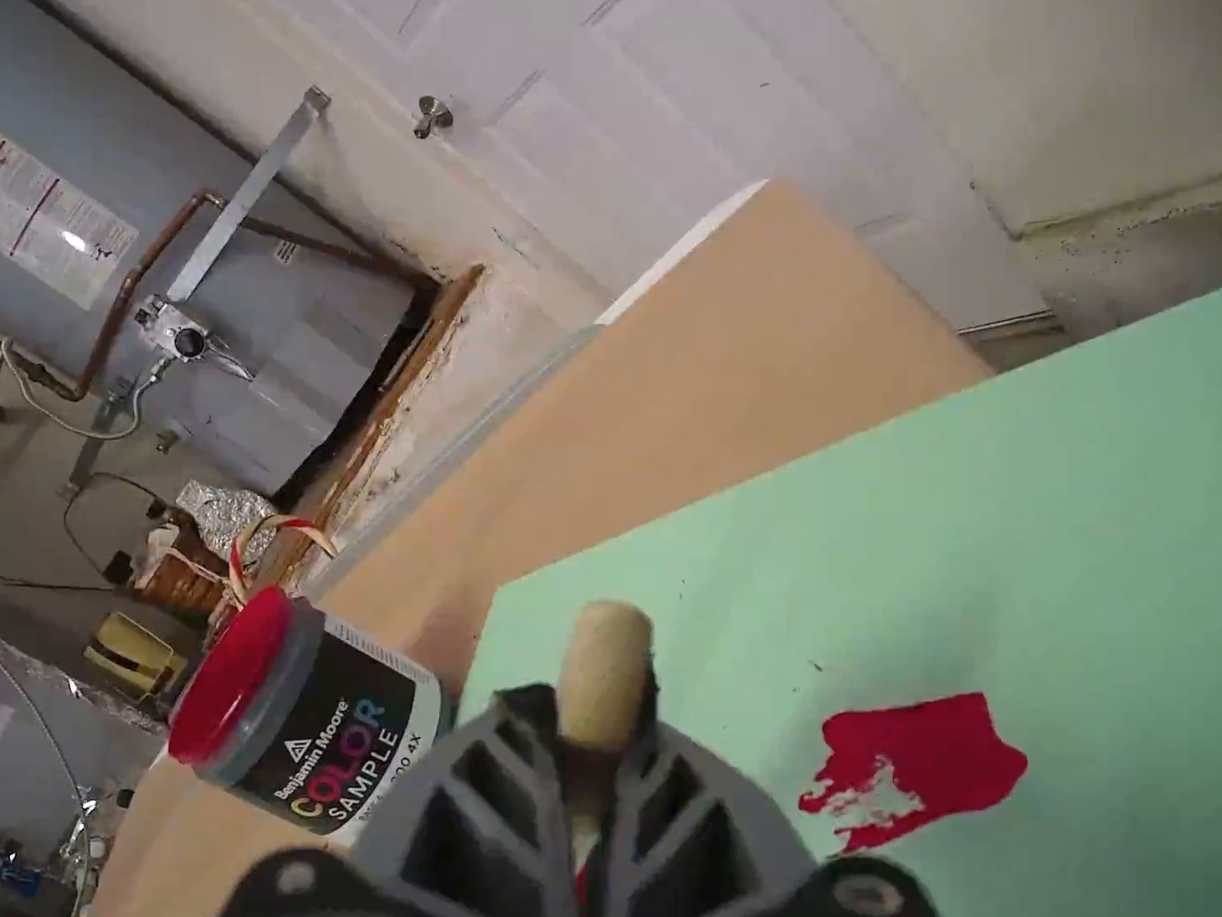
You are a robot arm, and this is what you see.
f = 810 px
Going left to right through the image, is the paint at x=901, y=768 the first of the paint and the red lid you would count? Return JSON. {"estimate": "no"}
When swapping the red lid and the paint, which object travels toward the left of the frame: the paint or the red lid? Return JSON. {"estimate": "the paint"}
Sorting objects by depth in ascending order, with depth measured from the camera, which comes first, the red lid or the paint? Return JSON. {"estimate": "the paint"}
